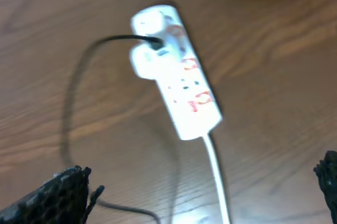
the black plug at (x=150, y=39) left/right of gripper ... left
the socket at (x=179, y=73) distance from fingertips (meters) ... 0.26
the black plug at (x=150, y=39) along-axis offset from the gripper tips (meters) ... 0.24
